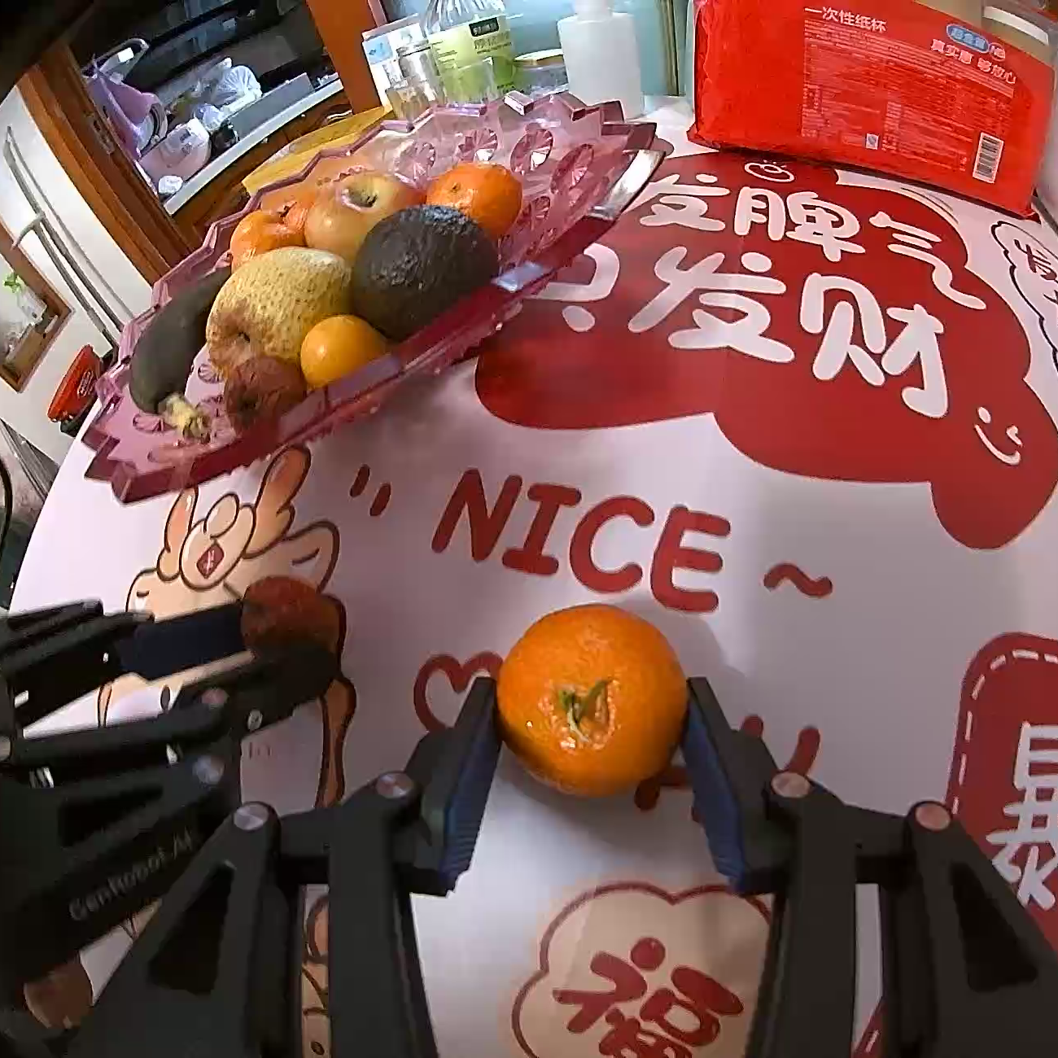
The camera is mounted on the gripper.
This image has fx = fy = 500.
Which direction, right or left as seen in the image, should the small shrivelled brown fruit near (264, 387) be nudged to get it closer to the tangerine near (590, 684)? right
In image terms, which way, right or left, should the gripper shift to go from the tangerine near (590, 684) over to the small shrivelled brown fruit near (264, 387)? left
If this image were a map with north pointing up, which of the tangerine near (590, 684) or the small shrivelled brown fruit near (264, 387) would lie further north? the small shrivelled brown fruit
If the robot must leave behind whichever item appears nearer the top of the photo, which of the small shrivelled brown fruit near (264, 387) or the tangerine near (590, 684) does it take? the tangerine
